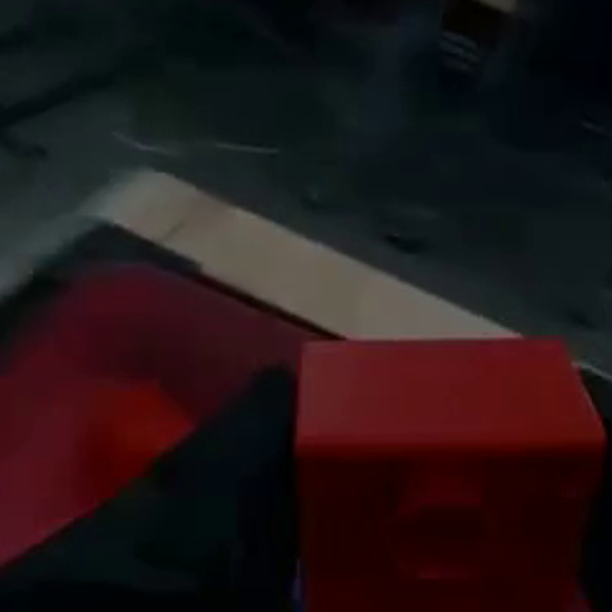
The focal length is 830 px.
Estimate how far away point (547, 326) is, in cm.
229.7
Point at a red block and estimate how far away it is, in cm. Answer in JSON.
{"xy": [450, 438], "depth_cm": 8.3}
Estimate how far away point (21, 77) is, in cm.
253.4
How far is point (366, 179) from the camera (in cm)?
277.6
